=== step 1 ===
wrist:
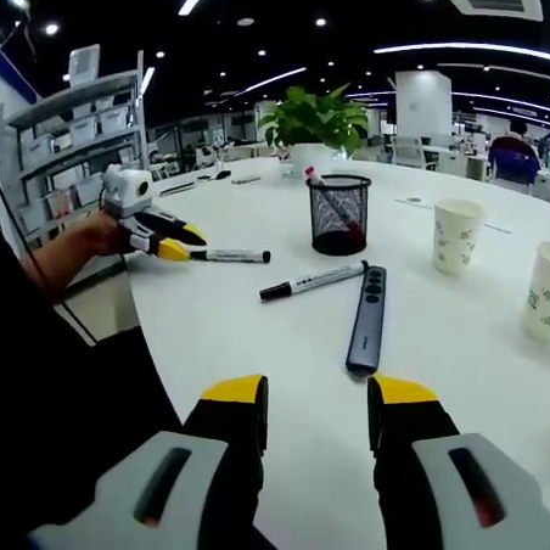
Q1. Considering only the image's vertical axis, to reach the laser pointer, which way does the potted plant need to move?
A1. down

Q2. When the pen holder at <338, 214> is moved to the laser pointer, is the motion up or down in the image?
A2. down

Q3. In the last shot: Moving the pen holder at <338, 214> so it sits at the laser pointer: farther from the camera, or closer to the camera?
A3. closer

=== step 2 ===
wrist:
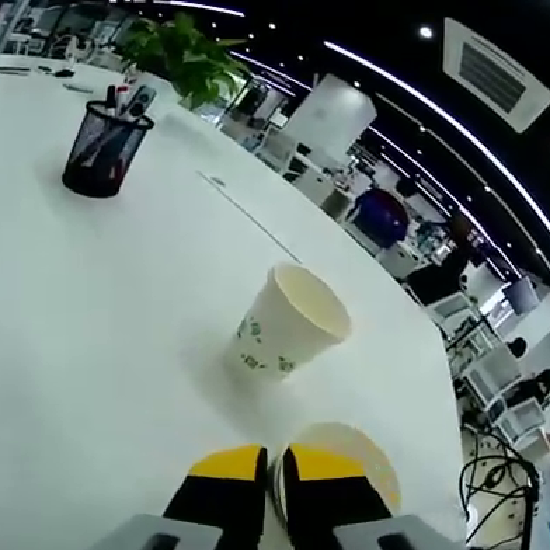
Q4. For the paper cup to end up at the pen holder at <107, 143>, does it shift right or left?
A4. left

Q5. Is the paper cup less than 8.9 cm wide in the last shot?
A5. yes

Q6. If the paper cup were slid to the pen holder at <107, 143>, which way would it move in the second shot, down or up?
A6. up

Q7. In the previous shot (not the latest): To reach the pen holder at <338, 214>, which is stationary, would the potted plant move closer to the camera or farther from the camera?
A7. closer

